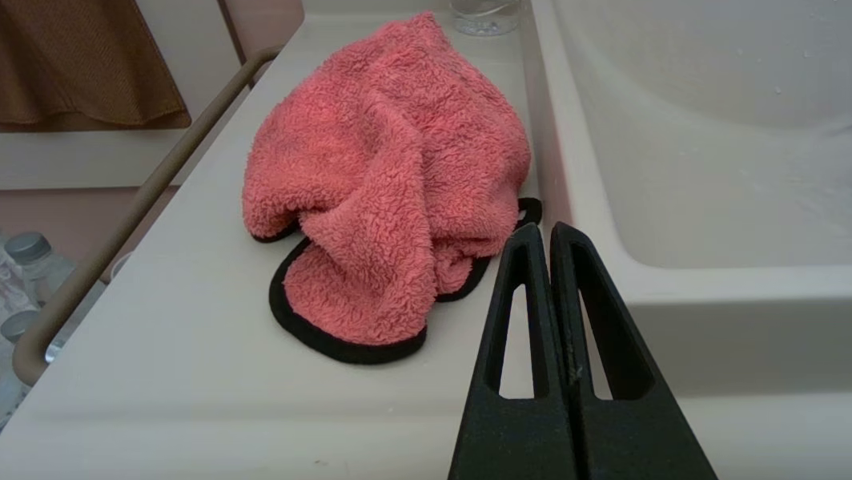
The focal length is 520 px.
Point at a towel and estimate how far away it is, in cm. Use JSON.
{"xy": [387, 170], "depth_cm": 21.0}
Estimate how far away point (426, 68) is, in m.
0.242
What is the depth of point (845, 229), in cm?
37.6
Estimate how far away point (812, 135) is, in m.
0.463
